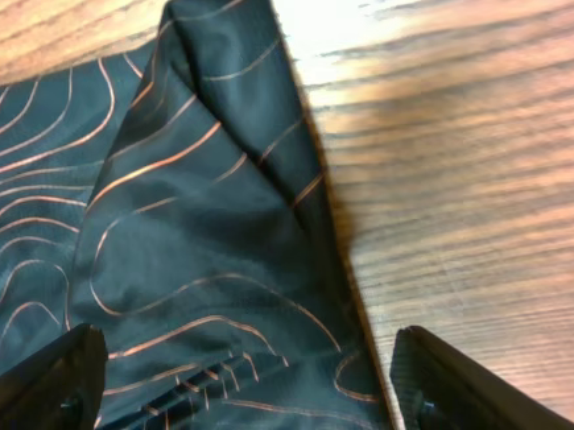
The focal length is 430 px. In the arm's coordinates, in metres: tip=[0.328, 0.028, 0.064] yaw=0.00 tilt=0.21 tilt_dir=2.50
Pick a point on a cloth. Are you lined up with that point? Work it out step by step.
Cloth: at (95, 194)
Going straight down, the gripper lands at: (277, 241)
Offset right in the picture ≈ -0.068 m
Offset up in the picture ≈ 0.013 m
Picture right, in the arm's axes = (cos(yaw), sin(yaw)) = (cos(0.00), sin(0.00)) = (1.000, 0.000)
Picture up, in the arm's axes = (-sin(yaw), cos(yaw)) = (0.000, 1.000)
Move = offset right × picture right + offset up × picture up = -0.068 × (1.000, 0.000) + 0.013 × (0.000, 1.000) = (-0.068, 0.013) m
New position = tip + move = (0.328, 0.028) + (-0.068, 0.013) = (0.260, 0.041) m
Distance to move = √((-0.068)² + 0.013²) = 0.069 m
Lined up (within 0.02 m)? 0.069 ≥ 0.02, so no
